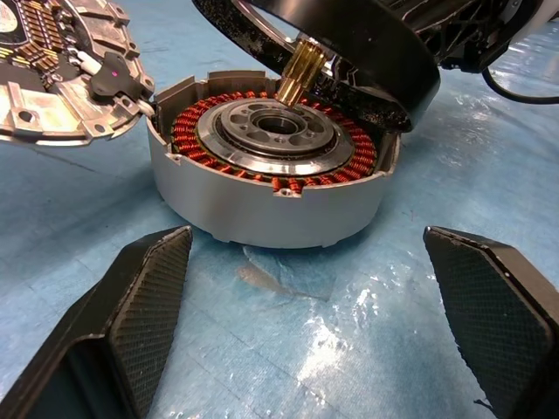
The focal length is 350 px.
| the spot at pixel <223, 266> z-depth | 11.0 centimetres |
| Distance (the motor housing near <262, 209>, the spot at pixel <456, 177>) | 12.6 centimetres |
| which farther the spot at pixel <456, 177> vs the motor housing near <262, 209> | The spot at pixel <456, 177> |
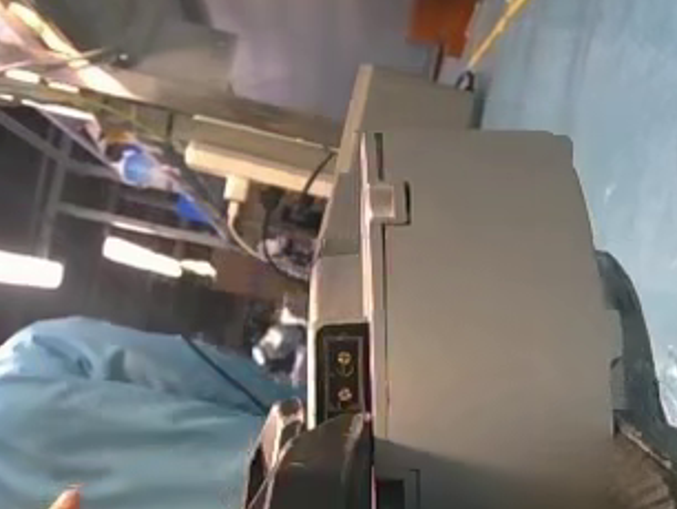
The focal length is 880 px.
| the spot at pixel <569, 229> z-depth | 10.2 centimetres |
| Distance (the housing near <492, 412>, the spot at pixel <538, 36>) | 57.5 centimetres |
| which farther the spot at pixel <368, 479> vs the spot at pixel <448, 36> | The spot at pixel <448, 36> |
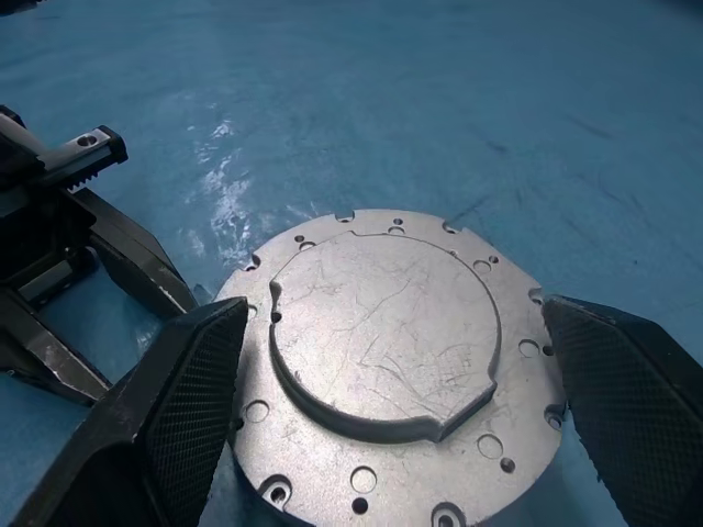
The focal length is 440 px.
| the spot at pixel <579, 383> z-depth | 8.8 centimetres |
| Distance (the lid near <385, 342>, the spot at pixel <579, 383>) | 4.1 centimetres |
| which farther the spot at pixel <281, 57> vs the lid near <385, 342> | The spot at pixel <281, 57> |
